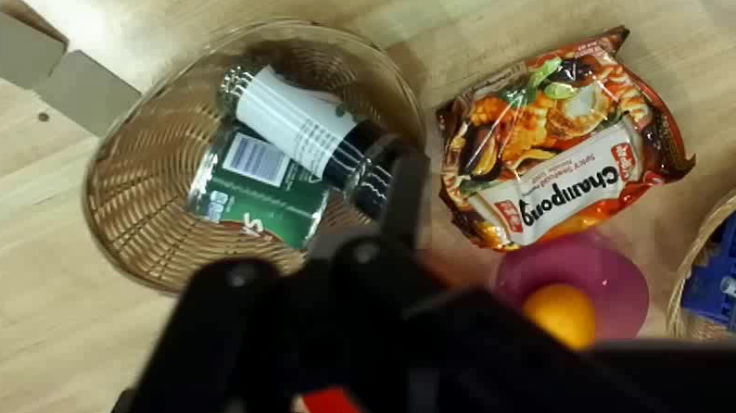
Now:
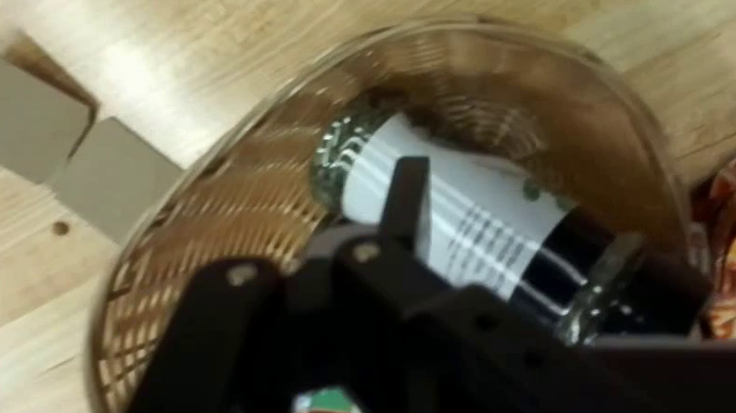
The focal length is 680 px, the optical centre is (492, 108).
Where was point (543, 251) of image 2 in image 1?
[344, 141]
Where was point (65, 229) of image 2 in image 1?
[46, 117]
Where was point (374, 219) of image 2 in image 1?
[255, 122]
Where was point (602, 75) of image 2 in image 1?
[380, 56]
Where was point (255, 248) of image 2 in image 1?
[178, 133]
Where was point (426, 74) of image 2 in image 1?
[286, 40]
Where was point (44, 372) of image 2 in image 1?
[31, 206]
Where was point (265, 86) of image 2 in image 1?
[184, 38]
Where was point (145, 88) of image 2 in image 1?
[101, 33]
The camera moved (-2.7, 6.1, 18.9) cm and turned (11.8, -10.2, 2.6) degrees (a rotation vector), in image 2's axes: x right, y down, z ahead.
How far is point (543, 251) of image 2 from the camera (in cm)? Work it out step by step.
In image 1: (344, 141)
Lens distortion: small
Without the rotation = (344, 141) rotated by (-11.8, 10.2, -2.6) degrees = (470, 287)
Disparity in x = 470 - 543 = -73 px
Pixels from centre = 470 - 492 = -22 px
Depth = (focal length * move right - pixels from centre * move ahead) / disparity = (680 * (-2.7) - (-22) * 18.9) / (-73) = (-1836 - (-415.8)) / (-73) = -1420.2 / (-73) = 19.5 cm
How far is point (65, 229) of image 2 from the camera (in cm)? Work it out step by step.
In image 1: (46, 117)
Lens distortion: small
Without the rotation = (46, 117) rotated by (-11.8, 10.2, -2.6) degrees = (198, 269)
Disparity in x = 198 - 65 = 133 px
Pixels from centre = 198 - 492 = -294 px
Depth = (focal length * move right - pixels from centre * move ahead) / disparity = (680 * (-2.7) - (-294) * 18.9) / 133 = (-1836 - (-5556.6)) / 133 = 3720.6 / 133 = 28.0 cm
